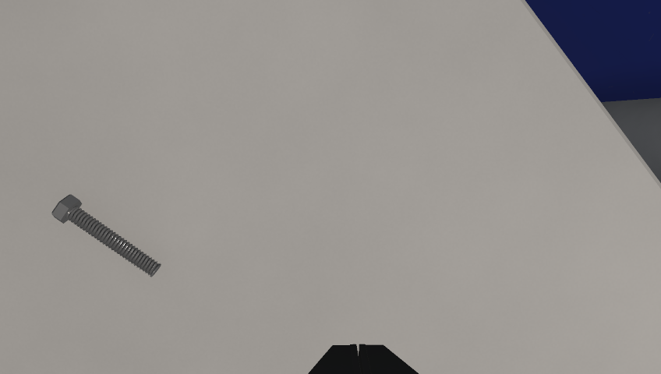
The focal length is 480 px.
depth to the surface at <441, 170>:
5.8 inches
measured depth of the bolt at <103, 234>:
5.6 inches
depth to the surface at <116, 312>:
6.0 inches
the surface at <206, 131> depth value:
5.7 inches
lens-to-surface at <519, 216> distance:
5.9 inches
